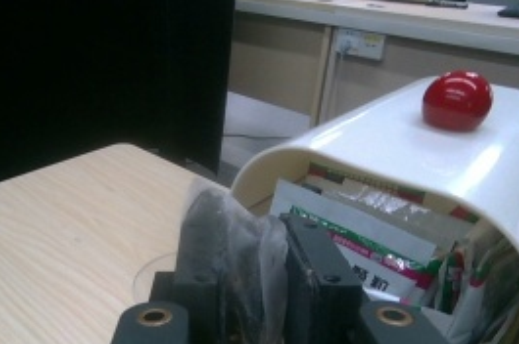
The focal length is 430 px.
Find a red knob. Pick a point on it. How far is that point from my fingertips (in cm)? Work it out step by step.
Where the fingertips would meet: pixel (242, 251), depth ~ 11.2 cm
Red knob: pixel (457, 98), depth ~ 17.3 cm
Ahead = object depth - fingertip depth = 17.3 - 11.2 = 6.1 cm
Right of the fingertips ~ 9.3 cm
Down from the fingertips ~ -5.8 cm
Distance = sqrt(ahead**2 + right**2 + down**2) = sqrt(6.1**2 + 9.3**2 + (-5.8)**2) = 12.5 cm
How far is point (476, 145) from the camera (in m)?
0.17
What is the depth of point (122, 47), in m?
1.19
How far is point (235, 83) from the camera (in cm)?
186.1
